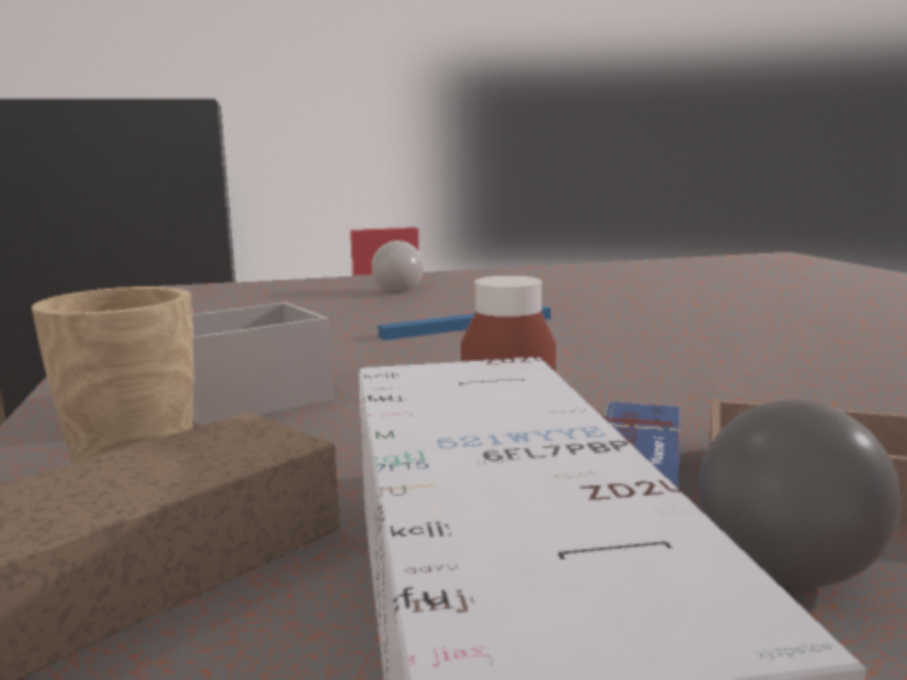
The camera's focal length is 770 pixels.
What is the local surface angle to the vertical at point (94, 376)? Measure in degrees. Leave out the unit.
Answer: 5
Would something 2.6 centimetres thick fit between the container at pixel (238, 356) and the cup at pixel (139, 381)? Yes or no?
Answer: yes
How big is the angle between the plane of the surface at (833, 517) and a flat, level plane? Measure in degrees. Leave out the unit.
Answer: 78
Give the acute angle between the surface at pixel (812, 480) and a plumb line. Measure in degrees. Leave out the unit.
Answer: 29
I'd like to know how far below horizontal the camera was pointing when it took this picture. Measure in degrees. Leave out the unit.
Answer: 14
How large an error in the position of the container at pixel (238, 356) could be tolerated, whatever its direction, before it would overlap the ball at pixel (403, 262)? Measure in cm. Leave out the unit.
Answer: 29.5
